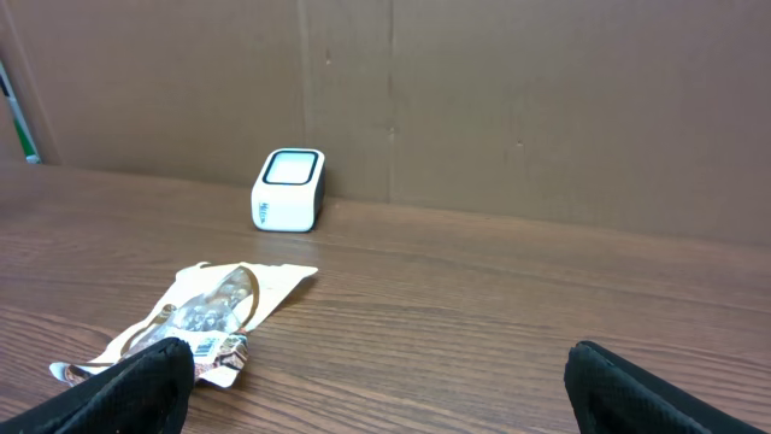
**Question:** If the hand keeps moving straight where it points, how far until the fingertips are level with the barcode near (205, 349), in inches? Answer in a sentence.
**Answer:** Ignoring sideways offset, the barcode near (205, 349) is ahead of the fingertips along the tool axis by 6.2 inches.

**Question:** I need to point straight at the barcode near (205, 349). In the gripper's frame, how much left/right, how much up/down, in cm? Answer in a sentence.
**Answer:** The in-plane displacement from the gripper axis to the barcode near (205, 349) amounts to 13.8 centimeters to the left and 14.8 centimeters down.

